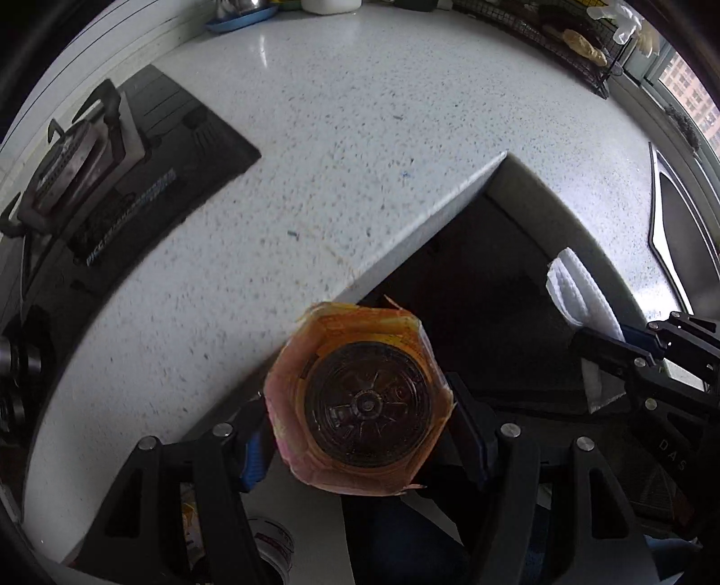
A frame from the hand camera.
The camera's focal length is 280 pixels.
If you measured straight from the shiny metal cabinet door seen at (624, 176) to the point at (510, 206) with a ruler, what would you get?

I can't find the shiny metal cabinet door in this picture.

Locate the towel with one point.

(580, 288)

